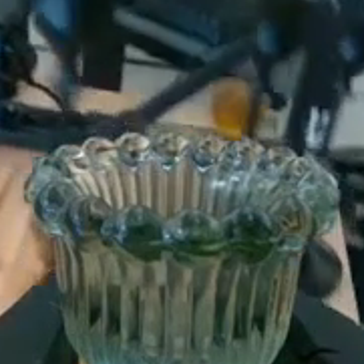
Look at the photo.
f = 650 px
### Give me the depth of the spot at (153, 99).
72.3 centimetres.

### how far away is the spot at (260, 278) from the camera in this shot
7.8 centimetres.

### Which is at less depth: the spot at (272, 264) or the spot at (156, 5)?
The spot at (272, 264).

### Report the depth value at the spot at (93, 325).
8.1 centimetres.

